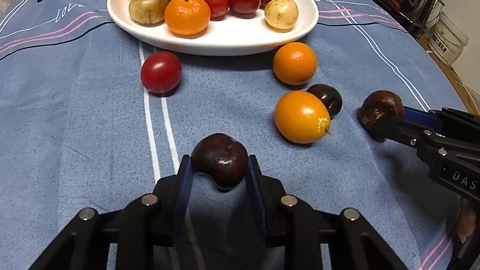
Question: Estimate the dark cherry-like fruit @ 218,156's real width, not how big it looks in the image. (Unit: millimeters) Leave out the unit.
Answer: 30

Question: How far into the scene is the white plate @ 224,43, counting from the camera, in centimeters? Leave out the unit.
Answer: 15.1

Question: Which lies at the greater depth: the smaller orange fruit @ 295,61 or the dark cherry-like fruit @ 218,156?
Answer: smaller orange fruit

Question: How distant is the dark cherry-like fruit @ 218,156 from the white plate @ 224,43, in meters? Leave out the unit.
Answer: 0.085

